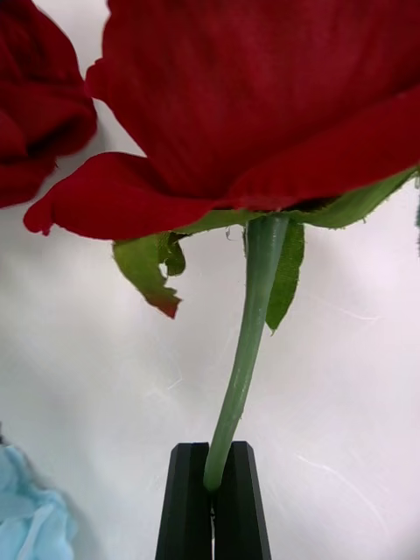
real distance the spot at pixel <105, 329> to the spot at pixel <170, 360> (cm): 3.5
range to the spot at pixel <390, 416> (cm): 16.9
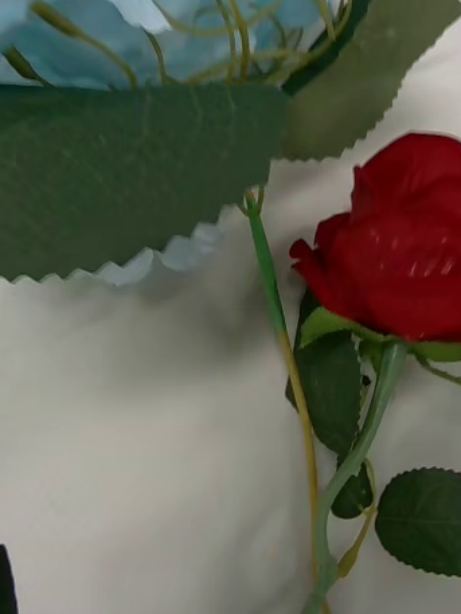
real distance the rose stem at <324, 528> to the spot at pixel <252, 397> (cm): 5.5
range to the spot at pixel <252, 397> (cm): 20.5
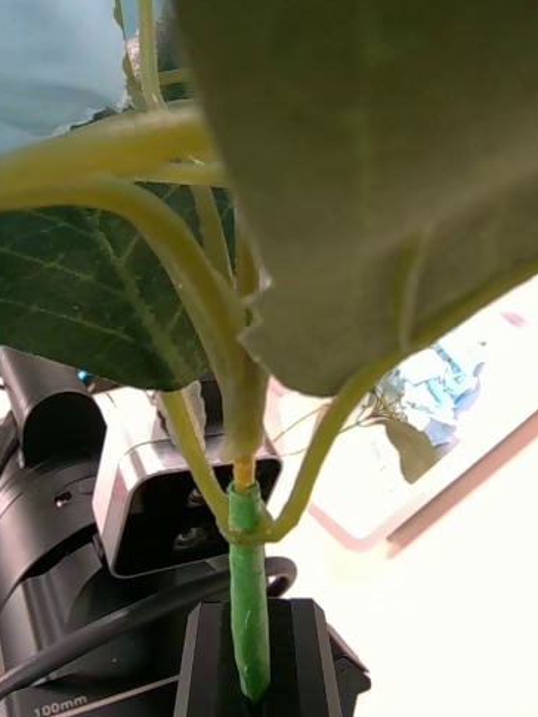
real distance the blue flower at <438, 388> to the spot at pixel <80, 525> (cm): 59.0
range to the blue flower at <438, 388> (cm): 72.4
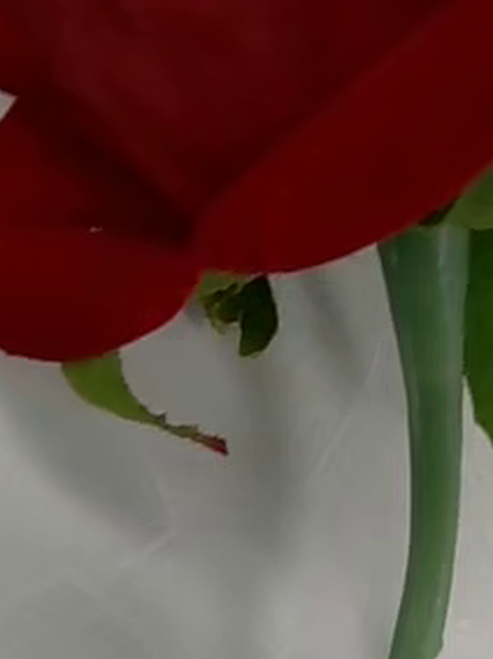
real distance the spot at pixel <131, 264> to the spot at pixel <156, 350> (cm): 4.1
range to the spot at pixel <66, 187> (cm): 8.0
